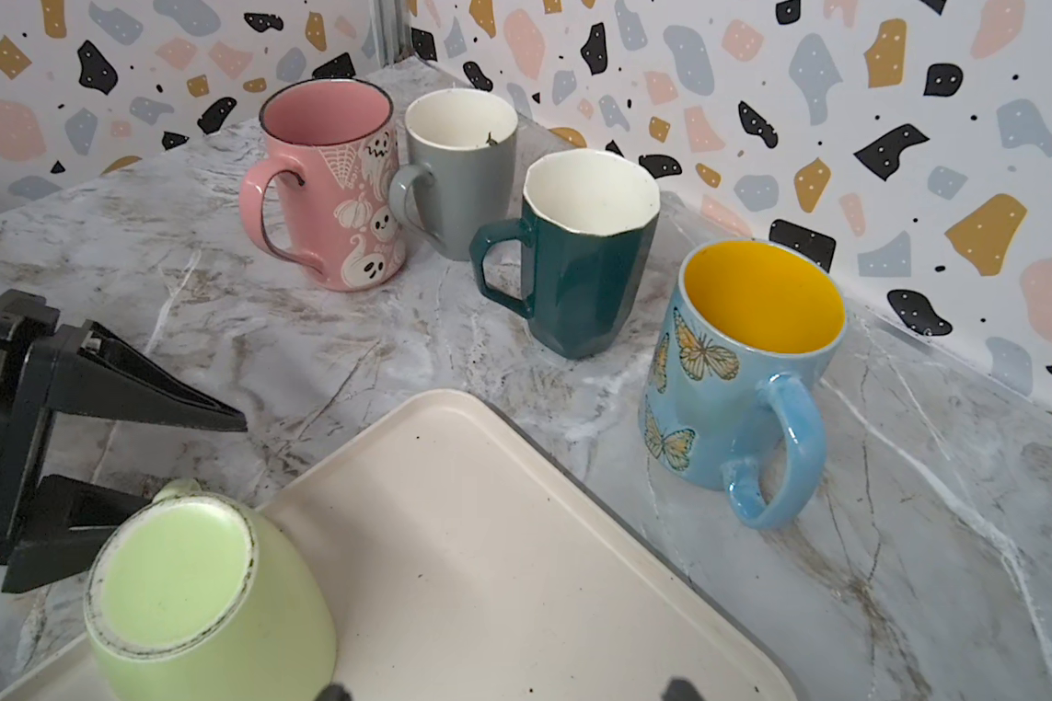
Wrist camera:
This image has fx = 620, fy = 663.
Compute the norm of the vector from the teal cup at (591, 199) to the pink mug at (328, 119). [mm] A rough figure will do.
192

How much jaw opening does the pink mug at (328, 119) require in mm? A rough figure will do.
95

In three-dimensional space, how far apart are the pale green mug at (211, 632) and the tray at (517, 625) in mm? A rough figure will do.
154

